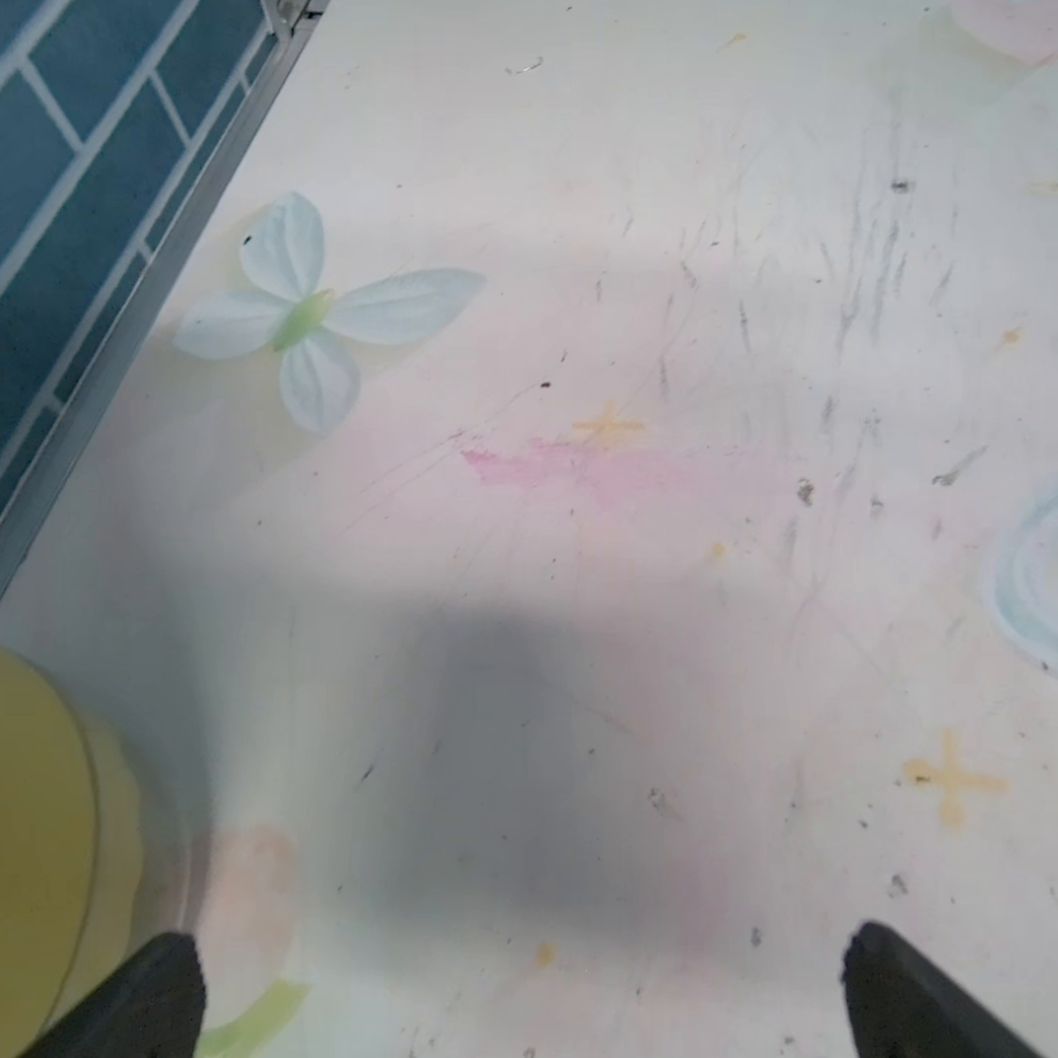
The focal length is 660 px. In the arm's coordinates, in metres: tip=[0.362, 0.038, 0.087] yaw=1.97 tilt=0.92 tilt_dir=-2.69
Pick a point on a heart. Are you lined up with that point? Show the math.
Heart: pixel (1029, 32)
Where the gripper would land, going straight down: (546, 903)
Gap right in the picture ≈ 0.214 m
Gap up in the picture ≈ 0.315 m
Picture right, in the arm's axes = (cos(yaw), sin(yaw)) = (cos(1.97), sin(1.97)) = (-0.389, 0.921)
Picture up, in the arm's axes = (-sin(yaw), cos(yaw)) = (-0.921, -0.389)
Move = gap right * picture right + gap up * picture up = 0.214 * (-0.389, 0.921) + 0.315 * (-0.921, -0.389) = (-0.373, 0.075) m
Goal = tip + move = (0.362, 0.038) + (-0.373, 0.075) = (-0.011, 0.113) m
Length of the move = sqrt((-0.373)^2 + 0.075^2) = 0.380 m
Lined up (within 0.02 m)? 0.380 >= 0.02, so no
